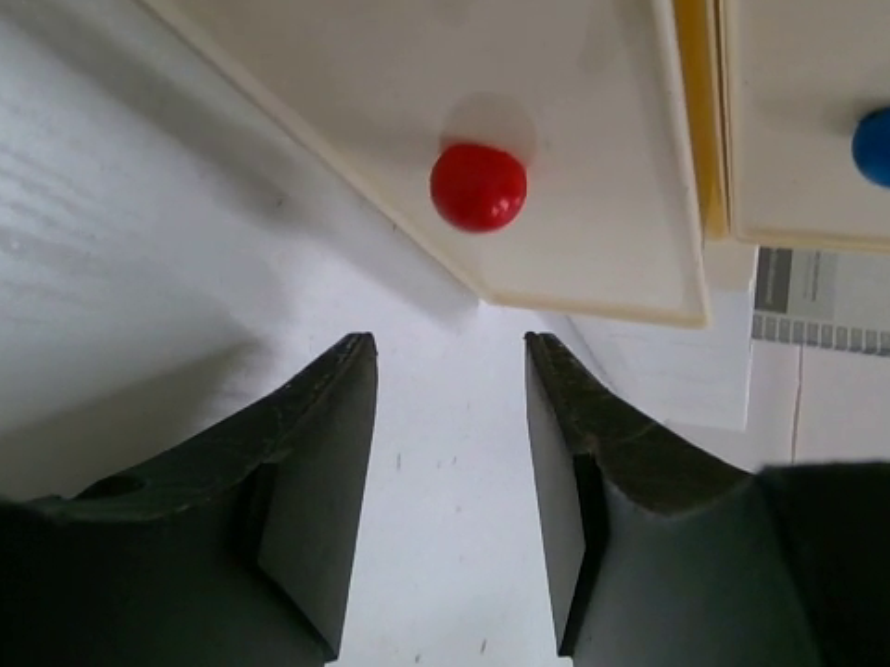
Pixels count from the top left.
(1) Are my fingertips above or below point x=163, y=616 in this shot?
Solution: above
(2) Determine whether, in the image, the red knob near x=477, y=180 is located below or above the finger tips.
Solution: above
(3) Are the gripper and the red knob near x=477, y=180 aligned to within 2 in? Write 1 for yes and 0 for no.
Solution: 1
